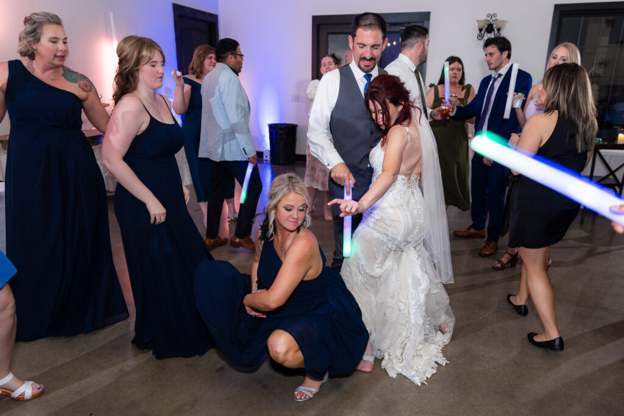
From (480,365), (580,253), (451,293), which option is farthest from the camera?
(580,253)

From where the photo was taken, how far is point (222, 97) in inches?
138

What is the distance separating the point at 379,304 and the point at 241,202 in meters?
1.76

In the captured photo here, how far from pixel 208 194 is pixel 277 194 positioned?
2632 millimetres

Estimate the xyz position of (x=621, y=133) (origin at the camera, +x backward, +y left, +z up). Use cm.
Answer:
(-450, -321, 77)

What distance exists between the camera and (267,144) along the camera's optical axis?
7980 mm

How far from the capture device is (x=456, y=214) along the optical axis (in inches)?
197

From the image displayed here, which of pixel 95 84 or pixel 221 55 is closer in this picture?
pixel 221 55

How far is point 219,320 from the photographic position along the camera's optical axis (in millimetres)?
1965

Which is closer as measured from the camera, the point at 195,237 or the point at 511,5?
the point at 195,237

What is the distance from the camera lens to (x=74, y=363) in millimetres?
2293

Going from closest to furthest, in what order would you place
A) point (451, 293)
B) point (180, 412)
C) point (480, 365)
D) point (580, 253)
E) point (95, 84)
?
point (180, 412)
point (480, 365)
point (451, 293)
point (580, 253)
point (95, 84)

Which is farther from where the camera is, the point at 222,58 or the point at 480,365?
the point at 222,58

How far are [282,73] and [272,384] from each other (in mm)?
6421

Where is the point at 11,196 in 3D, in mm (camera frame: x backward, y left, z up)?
(-2320, 1608, 62)

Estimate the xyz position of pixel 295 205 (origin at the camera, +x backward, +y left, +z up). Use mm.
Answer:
(-1914, 74, 11)

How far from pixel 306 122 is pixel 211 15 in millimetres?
2483

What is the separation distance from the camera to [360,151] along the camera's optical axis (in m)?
2.54

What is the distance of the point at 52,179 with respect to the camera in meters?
2.34

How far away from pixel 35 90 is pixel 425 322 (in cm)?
238

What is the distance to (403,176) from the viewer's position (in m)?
2.22

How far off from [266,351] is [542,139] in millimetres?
1715

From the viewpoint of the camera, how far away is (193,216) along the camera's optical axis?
15.7 ft
